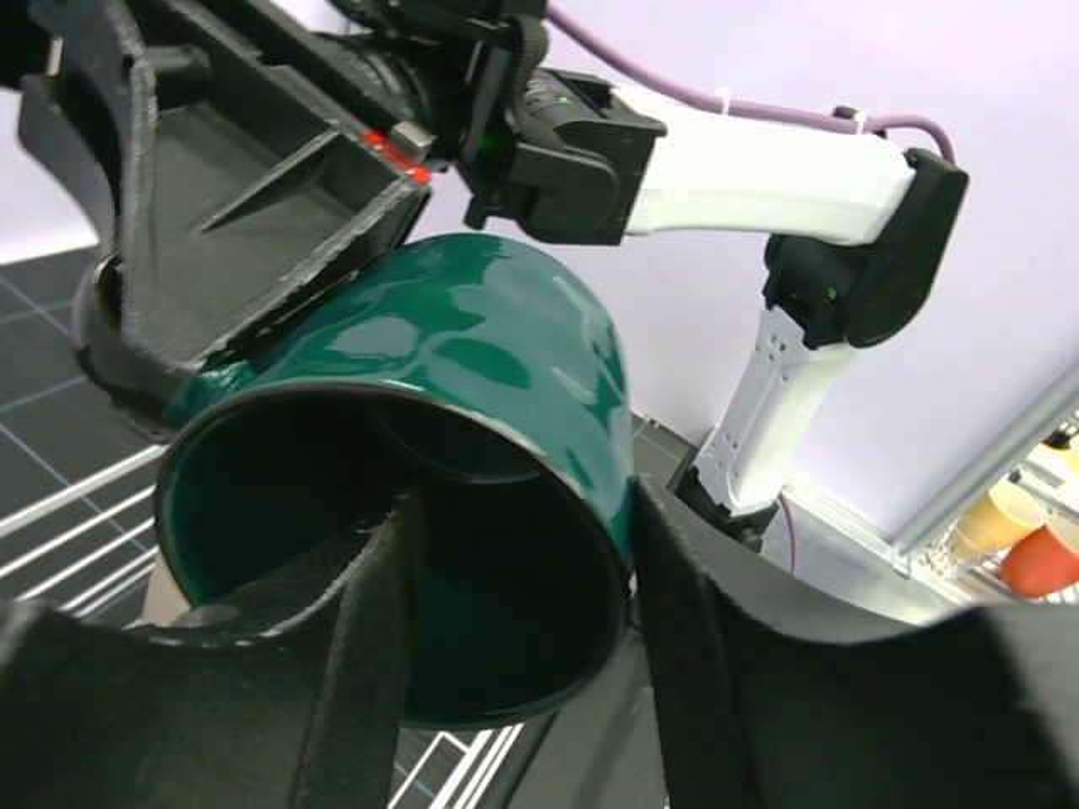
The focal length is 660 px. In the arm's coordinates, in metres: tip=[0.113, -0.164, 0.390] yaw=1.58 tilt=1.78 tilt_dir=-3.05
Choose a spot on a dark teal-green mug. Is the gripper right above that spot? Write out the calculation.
Dark teal-green mug: pixel (489, 329)
Spot straight below the gripper: (526, 489)
Error right in the picture ≈ -0.021 m
Error up in the picture ≈ -0.002 m
Picture right, in the arm's axes = (cos(yaw), sin(yaw)) = (cos(1.58), sin(1.58)) = (-0.009, 1.000)
Picture up, in the arm's axes = (-sin(yaw), cos(yaw)) = (-1.000, -0.009)
Move = error right * picture right + error up * picture up = -0.021 * (-0.009, 1.000) + (-0.002) * (-1.000, -0.009) = (0.002, -0.021) m
New position = tip + move = (0.113, -0.164) + (0.002, -0.021) = (0.115, -0.185) m
Length of the move = sqrt(0.002^2 + (-0.021)^2) = 0.021 m
Lined up (within 0.02 m)? 0.021 >= 0.02, so no
